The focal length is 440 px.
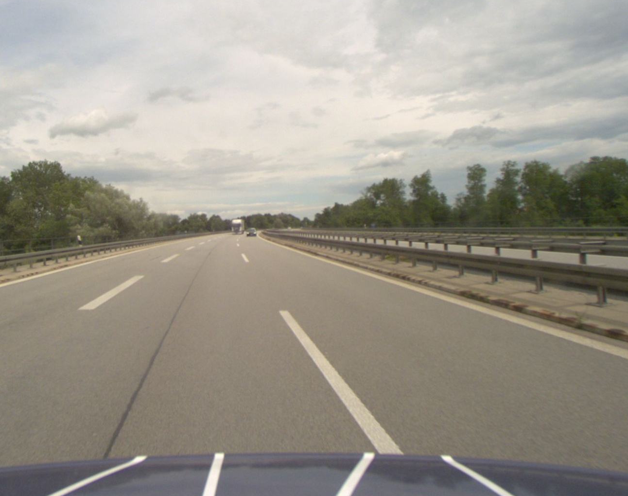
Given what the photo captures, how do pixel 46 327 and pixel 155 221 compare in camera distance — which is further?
pixel 155 221

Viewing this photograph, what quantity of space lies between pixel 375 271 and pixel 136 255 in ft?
52.6

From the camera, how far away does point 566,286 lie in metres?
7.98

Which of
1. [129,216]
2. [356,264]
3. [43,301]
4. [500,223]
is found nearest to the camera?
[43,301]

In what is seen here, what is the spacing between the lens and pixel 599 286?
7.42m

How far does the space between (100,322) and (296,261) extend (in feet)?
44.2

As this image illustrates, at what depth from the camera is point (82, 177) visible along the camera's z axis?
2688 inches

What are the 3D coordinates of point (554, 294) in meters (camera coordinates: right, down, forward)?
(4.19, 0.83, 9.23)

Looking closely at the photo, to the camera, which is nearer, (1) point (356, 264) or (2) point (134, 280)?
(2) point (134, 280)

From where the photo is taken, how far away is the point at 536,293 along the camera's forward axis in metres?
9.70

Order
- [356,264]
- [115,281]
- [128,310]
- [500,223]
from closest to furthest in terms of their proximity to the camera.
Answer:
[128,310]
[115,281]
[356,264]
[500,223]

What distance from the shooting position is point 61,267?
16.8m

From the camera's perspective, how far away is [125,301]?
31.3 feet

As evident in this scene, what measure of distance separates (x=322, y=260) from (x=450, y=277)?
9.13 metres

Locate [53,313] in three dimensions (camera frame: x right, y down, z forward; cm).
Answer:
(-517, 132, 793)

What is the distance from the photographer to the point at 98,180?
67.4 m

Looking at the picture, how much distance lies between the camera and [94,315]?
794 cm

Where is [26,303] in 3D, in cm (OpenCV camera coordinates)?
(-659, 128, 901)

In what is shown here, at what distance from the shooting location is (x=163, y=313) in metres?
8.30

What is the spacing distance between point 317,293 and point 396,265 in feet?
17.1

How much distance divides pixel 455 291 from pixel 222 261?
12186 mm

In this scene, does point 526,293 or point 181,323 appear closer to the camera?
point 181,323

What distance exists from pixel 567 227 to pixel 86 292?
27.5m
